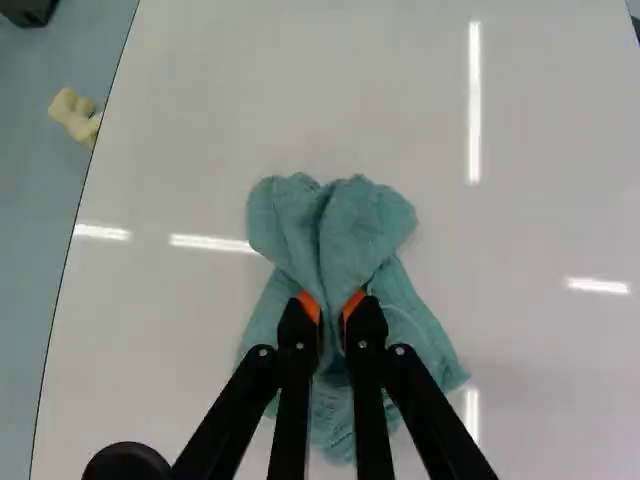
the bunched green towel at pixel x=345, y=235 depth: 19 cm.
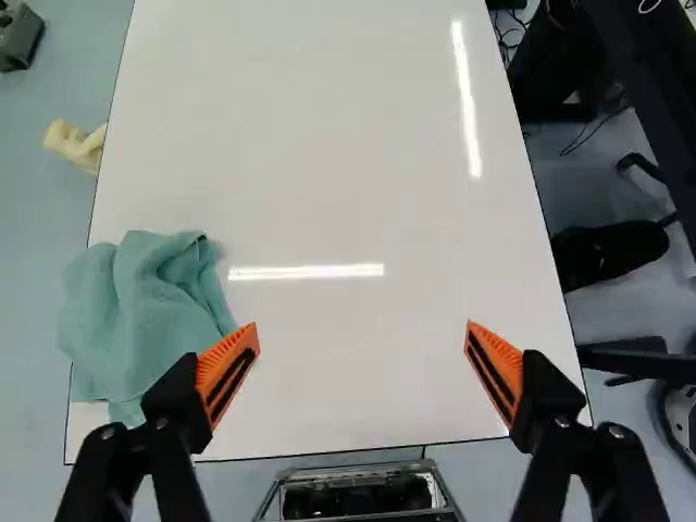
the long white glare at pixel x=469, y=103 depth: 37 cm.
